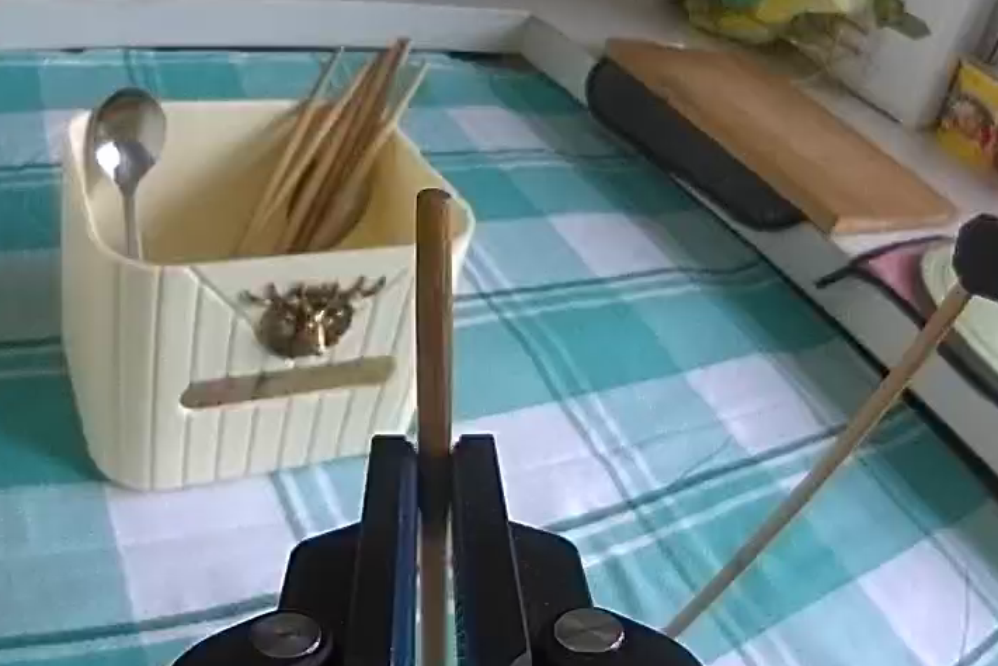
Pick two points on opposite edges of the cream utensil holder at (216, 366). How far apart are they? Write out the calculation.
True span ≈ 17.7 cm
Opposite edges: (254, 103), (259, 473)
Span in the image = √((259 - 254)² + (473 - 103)²) = 370 px
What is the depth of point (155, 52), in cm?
71.7
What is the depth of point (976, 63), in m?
0.903
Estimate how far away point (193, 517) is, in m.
0.355
